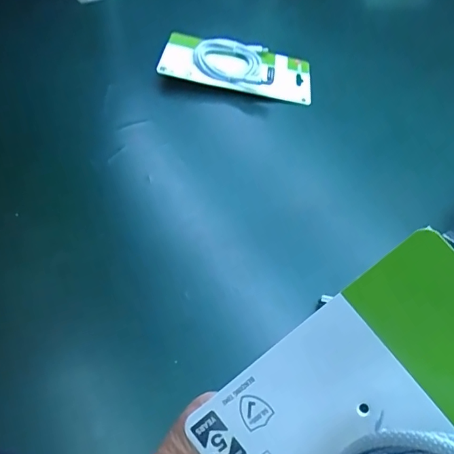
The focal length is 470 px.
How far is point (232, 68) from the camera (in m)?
0.543
